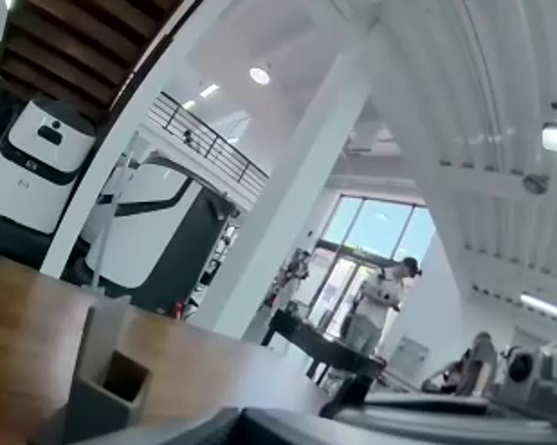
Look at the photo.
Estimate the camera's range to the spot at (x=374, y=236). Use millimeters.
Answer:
6642 mm.
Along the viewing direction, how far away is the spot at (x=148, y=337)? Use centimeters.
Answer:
49.5 cm.
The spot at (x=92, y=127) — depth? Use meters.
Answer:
1.498 m.
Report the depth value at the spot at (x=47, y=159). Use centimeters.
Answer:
128.2 cm.
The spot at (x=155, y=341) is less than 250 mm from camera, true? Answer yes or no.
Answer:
No.
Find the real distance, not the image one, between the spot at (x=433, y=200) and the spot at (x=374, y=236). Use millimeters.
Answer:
3790 mm.
